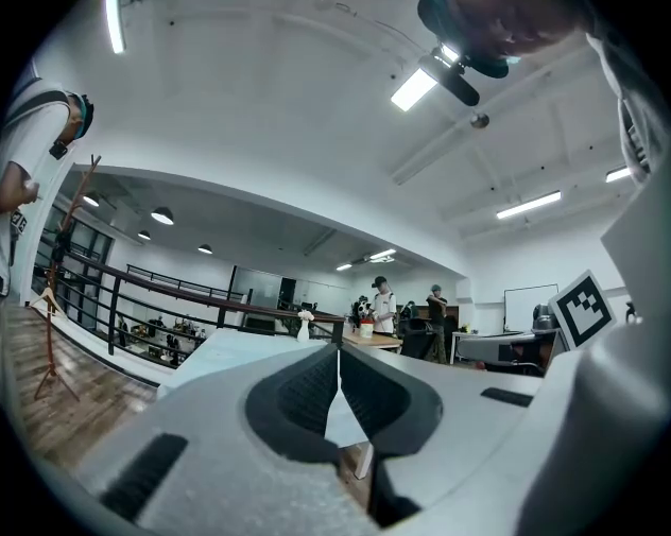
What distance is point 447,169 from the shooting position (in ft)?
7.49

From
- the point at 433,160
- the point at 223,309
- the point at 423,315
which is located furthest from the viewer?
the point at 423,315

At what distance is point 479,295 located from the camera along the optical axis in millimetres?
3227

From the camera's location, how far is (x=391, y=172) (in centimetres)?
270.8

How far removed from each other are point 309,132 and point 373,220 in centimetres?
173.2

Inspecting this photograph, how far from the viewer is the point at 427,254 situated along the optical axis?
2.72 metres

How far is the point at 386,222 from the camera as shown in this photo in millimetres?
2388

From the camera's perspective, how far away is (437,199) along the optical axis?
9.888 ft

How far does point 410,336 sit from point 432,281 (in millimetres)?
4033

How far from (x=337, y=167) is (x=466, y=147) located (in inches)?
85.60

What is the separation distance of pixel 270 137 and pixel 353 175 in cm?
133.8

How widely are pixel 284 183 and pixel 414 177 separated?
2.42 meters

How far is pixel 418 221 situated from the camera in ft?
9.30

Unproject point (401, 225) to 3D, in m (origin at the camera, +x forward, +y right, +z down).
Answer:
(2.546, 1.123, -0.720)

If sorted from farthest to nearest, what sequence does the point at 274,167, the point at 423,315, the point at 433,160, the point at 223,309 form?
the point at 423,315, the point at 433,160, the point at 274,167, the point at 223,309

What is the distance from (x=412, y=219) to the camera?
9.001 feet

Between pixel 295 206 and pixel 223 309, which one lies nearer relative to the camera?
pixel 223 309

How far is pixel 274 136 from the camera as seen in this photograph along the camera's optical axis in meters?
1.78

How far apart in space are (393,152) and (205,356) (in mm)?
3385

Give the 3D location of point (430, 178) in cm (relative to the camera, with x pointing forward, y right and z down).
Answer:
(257.6, 182.8, -171.9)

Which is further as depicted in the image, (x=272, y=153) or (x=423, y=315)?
(x=423, y=315)

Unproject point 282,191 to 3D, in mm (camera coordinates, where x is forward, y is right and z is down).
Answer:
(1718, -616, -894)
